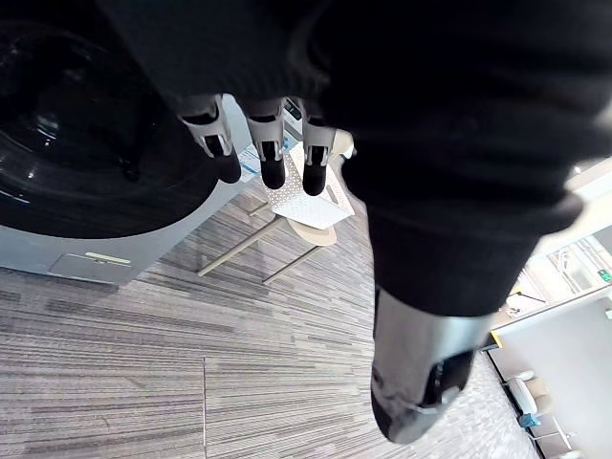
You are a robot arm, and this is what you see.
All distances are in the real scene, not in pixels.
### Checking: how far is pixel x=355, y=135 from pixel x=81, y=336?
About 85.7 cm

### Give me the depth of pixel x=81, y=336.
About 67.3 cm

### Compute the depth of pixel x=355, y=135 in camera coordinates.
About 6.4 cm

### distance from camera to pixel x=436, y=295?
About 7.0 cm

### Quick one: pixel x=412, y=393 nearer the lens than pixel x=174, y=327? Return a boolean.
True

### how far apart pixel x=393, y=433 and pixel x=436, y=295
About 5.8 cm

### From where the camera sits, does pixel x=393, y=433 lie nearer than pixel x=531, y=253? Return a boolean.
False

